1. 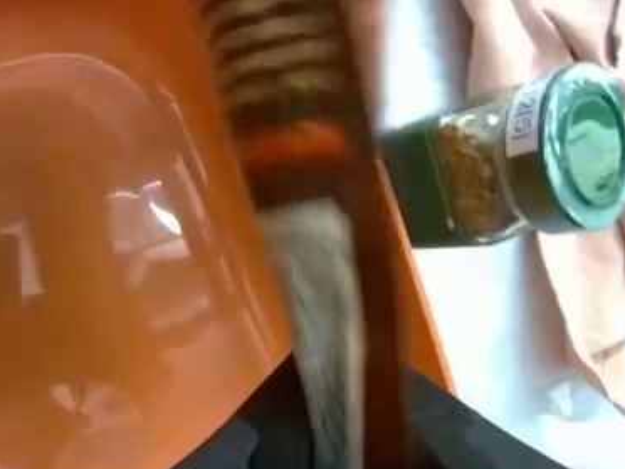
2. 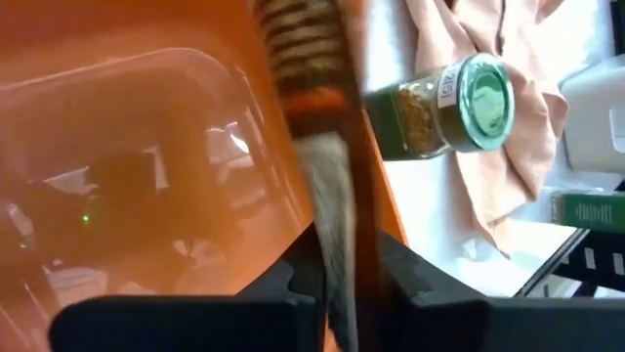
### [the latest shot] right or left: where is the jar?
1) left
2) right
2)

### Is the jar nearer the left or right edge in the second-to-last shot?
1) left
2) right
2)

